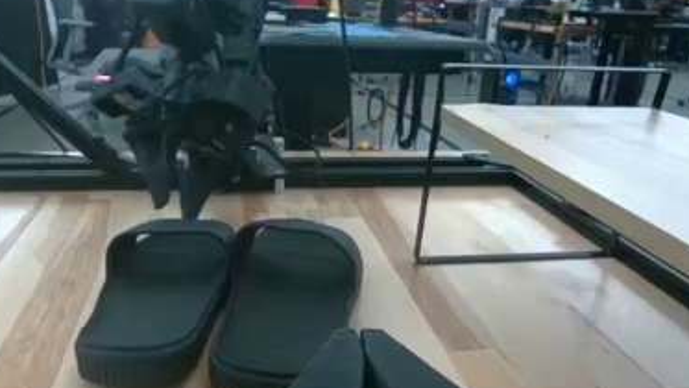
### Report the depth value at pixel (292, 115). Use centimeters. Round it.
121

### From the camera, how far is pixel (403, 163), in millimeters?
847

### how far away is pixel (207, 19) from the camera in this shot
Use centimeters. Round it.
55

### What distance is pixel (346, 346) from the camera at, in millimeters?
95

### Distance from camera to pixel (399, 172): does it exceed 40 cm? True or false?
True

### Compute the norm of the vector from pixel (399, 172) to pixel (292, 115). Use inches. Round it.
18

